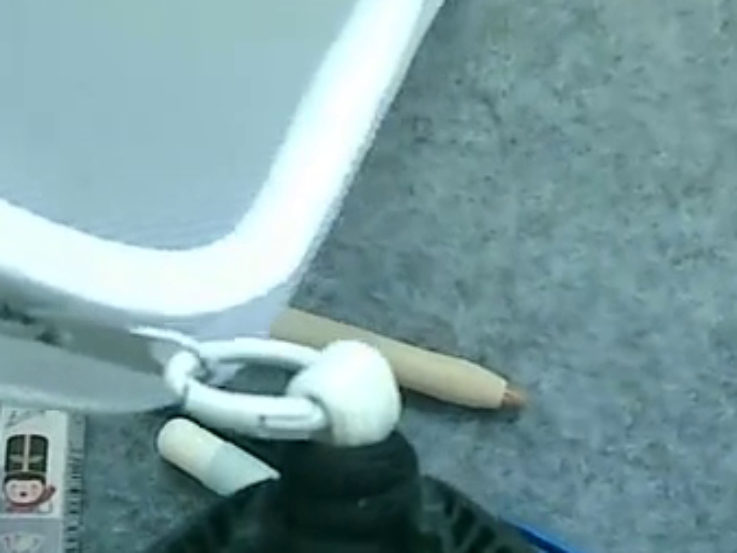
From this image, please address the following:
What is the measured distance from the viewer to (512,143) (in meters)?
0.26

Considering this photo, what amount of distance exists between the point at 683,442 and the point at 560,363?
35 mm

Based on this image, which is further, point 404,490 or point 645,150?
point 645,150

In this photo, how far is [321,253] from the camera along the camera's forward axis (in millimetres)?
251

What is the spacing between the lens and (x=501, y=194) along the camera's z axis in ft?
0.83

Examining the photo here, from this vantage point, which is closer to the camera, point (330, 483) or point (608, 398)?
point (330, 483)

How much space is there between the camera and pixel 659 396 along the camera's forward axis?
24.2cm

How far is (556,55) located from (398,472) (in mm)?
175

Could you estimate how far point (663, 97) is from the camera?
0.26 metres

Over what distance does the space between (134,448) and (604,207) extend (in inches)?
5.21

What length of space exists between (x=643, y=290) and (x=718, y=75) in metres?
0.06

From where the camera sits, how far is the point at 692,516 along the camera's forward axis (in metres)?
0.24

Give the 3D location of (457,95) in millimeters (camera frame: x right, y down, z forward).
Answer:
(23, -47, 260)

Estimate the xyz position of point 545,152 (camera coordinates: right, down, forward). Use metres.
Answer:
(0.046, -0.032, 0.256)

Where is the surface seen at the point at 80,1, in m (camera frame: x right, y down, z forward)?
(-0.072, -0.069, 0.254)

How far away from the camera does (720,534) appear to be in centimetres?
23.4

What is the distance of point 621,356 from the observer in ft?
0.80

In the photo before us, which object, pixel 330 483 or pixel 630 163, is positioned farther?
pixel 630 163

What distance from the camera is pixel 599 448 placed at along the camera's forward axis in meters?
0.24

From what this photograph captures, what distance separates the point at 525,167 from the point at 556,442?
71mm

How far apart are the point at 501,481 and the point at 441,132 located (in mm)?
90
